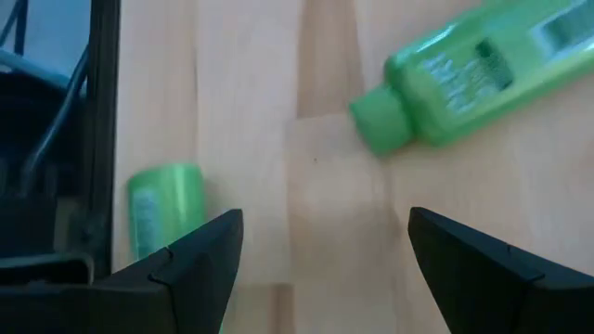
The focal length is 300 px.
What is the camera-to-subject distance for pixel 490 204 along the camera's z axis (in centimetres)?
10.7

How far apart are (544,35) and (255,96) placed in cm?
10.8

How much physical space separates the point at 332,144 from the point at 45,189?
13.5cm

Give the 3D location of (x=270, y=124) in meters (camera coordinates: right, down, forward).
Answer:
(-0.015, -0.019, 0.136)

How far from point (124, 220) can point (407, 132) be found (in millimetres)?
139

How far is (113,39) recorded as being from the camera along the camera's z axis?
0.17 meters

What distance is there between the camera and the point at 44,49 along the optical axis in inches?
7.38

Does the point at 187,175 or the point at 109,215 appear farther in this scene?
the point at 109,215

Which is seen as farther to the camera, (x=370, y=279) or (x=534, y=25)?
(x=370, y=279)

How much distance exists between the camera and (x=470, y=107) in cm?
9.3

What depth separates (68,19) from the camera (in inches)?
7.29

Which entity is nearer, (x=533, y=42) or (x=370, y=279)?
(x=533, y=42)

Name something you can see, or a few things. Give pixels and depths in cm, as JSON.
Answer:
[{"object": "capped green bottle", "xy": [464, 69], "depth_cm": 9.3}]

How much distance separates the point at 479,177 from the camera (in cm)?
10.9

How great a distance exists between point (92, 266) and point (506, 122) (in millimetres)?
187

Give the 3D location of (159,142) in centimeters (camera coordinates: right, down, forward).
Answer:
(-7.3, -1.2, 15.1)

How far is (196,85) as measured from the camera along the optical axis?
150mm

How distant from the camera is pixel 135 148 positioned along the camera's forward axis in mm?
155
